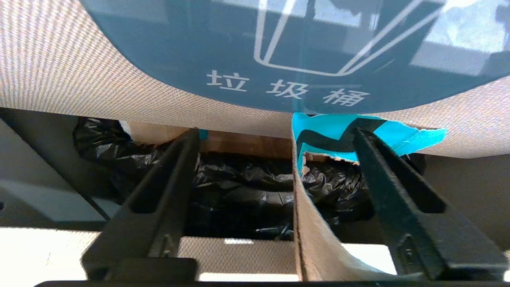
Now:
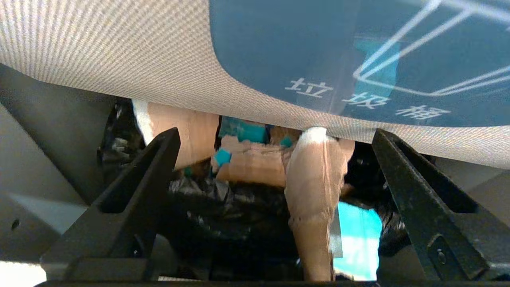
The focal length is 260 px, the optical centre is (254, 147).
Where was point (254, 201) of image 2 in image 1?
[225, 170]
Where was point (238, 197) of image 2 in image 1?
[209, 166]
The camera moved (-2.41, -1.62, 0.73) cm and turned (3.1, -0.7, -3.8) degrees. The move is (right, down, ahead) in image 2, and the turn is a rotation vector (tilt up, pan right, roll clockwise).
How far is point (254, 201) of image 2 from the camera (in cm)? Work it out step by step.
Same point in image 1: (225, 170)
Lens distortion: small
With the camera's turn undone = (225, 170) rotated by (-3.1, 0.7, 3.8) degrees = (226, 182)
Parallax in x = 226 − 254 = -28 px
Pixels from centre = 226 − 254 = -28 px
Depth = (focal length × move right − pixels from centre × move ahead) ÷ parallax = (260 × (-2.41) − (-28) × 0.73) ÷ (-28) = (-626.6 − (-20.44)) ÷ (-28) = -606.16 ÷ (-28) = 21.6 cm
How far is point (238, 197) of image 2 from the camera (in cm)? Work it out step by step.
Same point in image 1: (209, 166)
Lens distortion: small
With the camera's turn undone = (209, 166) rotated by (-3.1, 0.7, 3.8) degrees = (210, 177)
Parallax in x = 210 − 238 = -28 px
Pixels from centre = 210 − 254 = -44 px
Depth = (focal length × move right − pixels from centre × move ahead) ÷ parallax = (260 × (-2.41) − (-44) × 0.73) ÷ (-28) = (-626.6 − (-32.12)) ÷ (-28) = -594.48 ÷ (-28) = 21.2 cm
